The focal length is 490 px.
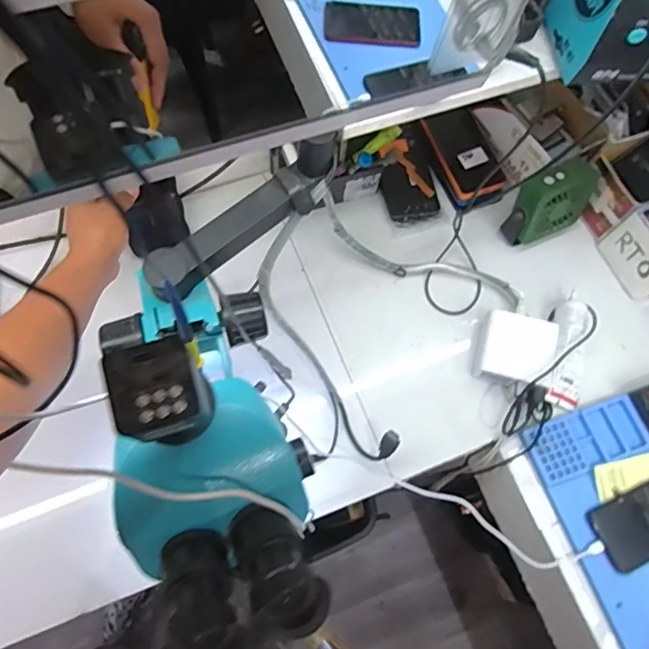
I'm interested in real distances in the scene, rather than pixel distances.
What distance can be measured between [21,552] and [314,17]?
0.838 m

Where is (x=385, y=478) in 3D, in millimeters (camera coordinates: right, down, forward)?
(73, 185, 592)

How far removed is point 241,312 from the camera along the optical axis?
45.4 centimetres

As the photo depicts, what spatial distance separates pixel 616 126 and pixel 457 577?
1090mm

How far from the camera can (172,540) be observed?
31.5 centimetres

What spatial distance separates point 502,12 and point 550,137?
1.852 ft

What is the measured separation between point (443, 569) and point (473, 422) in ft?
2.738

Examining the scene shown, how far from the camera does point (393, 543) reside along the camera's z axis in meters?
1.275

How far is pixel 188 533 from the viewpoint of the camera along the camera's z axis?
320 mm

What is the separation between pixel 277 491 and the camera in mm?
332

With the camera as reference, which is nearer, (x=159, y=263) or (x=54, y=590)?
(x=159, y=263)

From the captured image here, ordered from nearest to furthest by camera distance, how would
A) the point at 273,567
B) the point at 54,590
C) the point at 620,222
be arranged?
the point at 273,567 → the point at 54,590 → the point at 620,222

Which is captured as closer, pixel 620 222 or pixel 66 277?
pixel 66 277

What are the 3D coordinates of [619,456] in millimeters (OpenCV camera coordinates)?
(357, 160, 607)

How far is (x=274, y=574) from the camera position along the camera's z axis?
0.280 metres

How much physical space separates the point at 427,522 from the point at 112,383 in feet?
4.090

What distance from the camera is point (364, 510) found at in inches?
33.83

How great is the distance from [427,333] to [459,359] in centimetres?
5.4

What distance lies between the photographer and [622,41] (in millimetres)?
416

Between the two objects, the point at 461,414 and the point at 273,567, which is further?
the point at 461,414

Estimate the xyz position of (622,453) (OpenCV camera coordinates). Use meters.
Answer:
(0.361, 0.158, 0.610)

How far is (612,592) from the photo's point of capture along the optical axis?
0.566 metres

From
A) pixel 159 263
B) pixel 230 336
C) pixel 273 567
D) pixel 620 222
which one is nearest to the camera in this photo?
pixel 273 567
